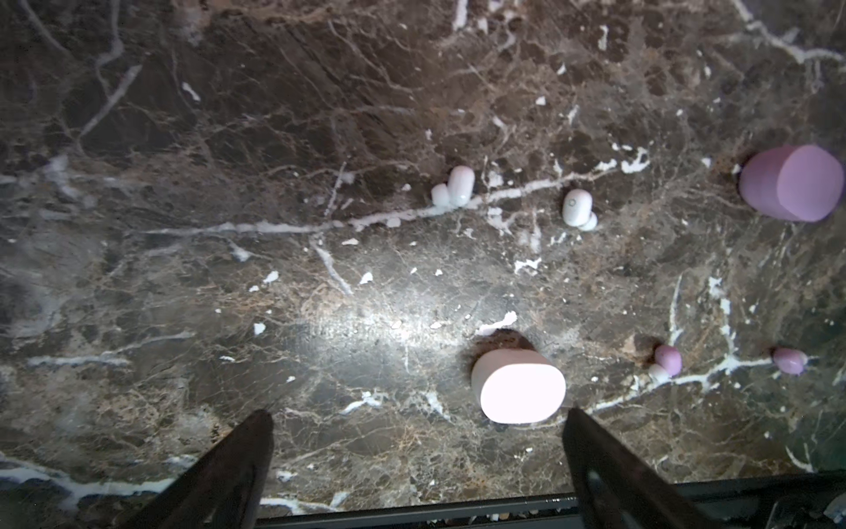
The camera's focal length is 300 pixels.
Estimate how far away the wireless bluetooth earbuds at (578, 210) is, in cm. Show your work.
Actual size ≈ 2.6 cm
Opposite edges: (573, 189), (583, 230)
Apparent size = √((583 - 573)² + (230 - 189)²) = 42 px
Depth = focal length × actual size / apparent size = 300 × 2.6 / 42 = 18.6 cm
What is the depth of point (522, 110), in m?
0.179
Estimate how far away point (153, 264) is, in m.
0.162
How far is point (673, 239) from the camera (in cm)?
21.6
